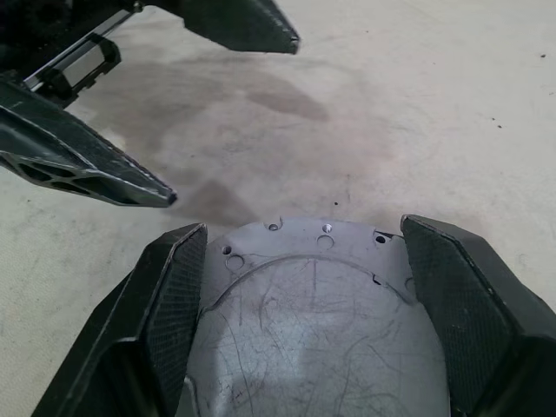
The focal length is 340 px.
Query: How far away does the lid located at (x=313, y=321) sit from the point where this was shot?
[A] 0.130 metres [B] 0.061 metres [C] 0.089 metres
Result: [C]
Query: i need the depth for pixel (x=383, y=84)
[A] 0.186 metres [B] 0.127 metres [C] 0.274 metres
Result: [A]
Query: Say the depth of pixel (x=460, y=351).
[A] 0.036 metres [B] 0.071 metres
Result: [B]
Query: depth check: pixel (x=472, y=119) beyond pixel (x=347, y=285)?
[A] No [B] Yes
Result: [B]
Query: Could you tell me how far apart the lid located at (x=313, y=321) and pixel (x=515, y=231) really are?
[A] 0.063 metres [B] 0.092 metres
Result: [B]
Query: Need to know if pixel (x=223, y=100) is further from the camera than pixel (x=237, y=198).
[A] No [B] Yes
Result: [B]
Query: Estimate the real-world distance between pixel (x=237, y=198) and pixel (x=472, y=119).
[A] 0.080 metres [B] 0.052 metres [C] 0.122 metres
Result: [C]
Query: So how far away from us is pixel (x=515, y=231) in this picture?
[A] 0.036 metres [B] 0.055 metres [C] 0.084 metres [D] 0.127 metres
Result: [D]
